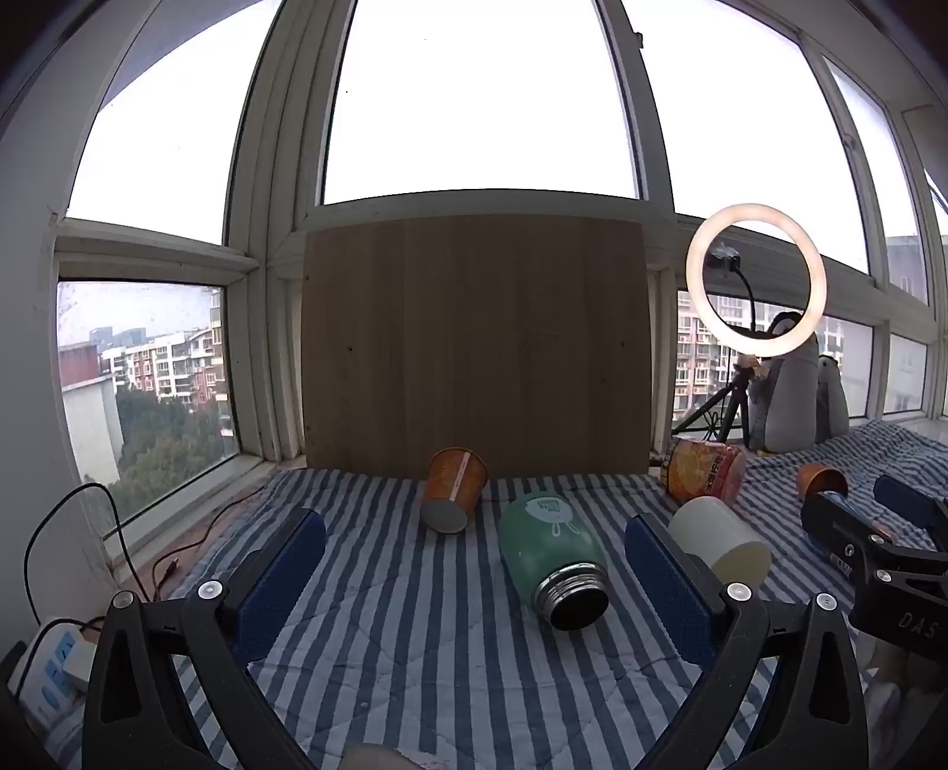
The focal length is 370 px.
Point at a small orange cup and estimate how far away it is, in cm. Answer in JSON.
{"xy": [455, 471], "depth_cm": 39.3}
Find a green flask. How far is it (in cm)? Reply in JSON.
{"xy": [554, 560], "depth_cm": 23.8}
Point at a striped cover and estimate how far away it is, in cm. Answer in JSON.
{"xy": [409, 642], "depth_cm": 22.1}
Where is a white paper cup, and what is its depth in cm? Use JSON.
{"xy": [705, 528], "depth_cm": 24.7}
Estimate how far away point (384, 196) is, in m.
0.527
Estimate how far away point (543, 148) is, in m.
0.519
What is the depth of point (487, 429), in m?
0.525
